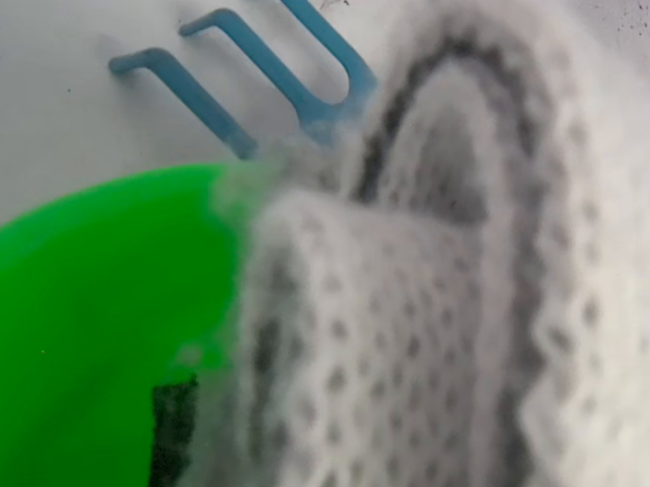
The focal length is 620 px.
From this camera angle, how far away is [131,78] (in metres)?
0.23

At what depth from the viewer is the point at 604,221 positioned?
5.0 centimetres

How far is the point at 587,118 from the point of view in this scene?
5.2 centimetres

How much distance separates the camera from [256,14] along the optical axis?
0.881ft

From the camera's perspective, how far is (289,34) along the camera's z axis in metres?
0.27

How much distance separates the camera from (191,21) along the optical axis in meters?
0.25

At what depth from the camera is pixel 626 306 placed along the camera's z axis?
0.162 feet

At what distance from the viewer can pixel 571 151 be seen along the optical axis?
0.05 m

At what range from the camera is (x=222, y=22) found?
251 millimetres
